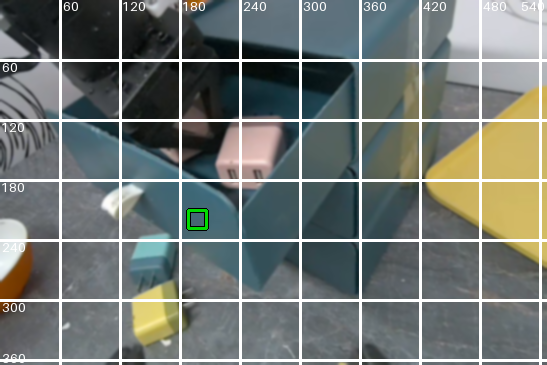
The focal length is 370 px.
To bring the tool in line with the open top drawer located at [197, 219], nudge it left.
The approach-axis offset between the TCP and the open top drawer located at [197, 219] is 9.1 centimeters.
